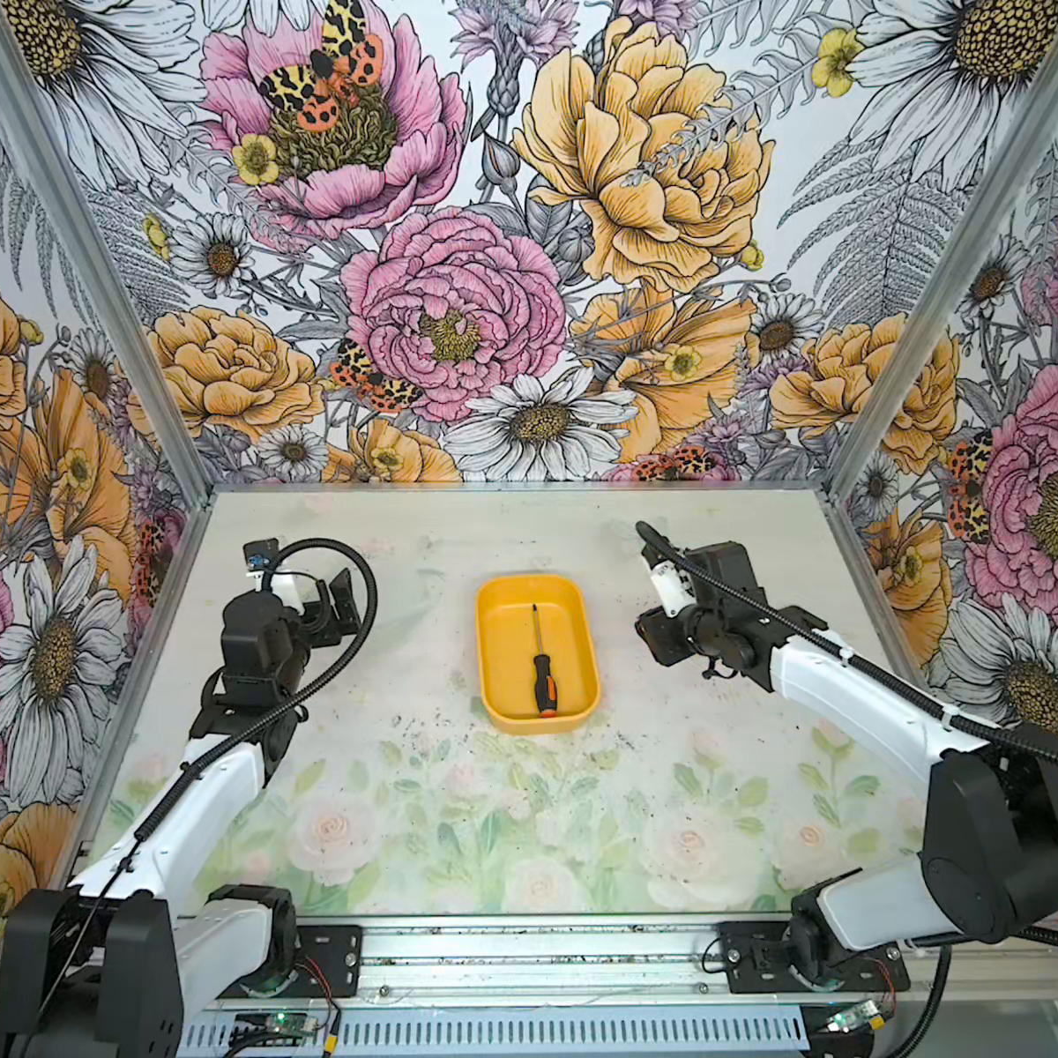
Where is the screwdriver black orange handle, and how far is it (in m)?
(546, 698), 0.936 m
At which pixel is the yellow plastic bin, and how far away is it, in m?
(510, 637), 1.044 m
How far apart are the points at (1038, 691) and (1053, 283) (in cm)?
49.7
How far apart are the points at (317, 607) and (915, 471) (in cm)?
94.5
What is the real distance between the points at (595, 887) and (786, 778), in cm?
30.0
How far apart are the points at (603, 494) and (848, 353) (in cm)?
45.8
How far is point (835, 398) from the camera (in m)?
1.138
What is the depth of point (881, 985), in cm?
73.3
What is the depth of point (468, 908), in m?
0.799
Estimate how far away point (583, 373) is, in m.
1.098
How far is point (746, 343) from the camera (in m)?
1.055
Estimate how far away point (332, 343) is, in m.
1.051
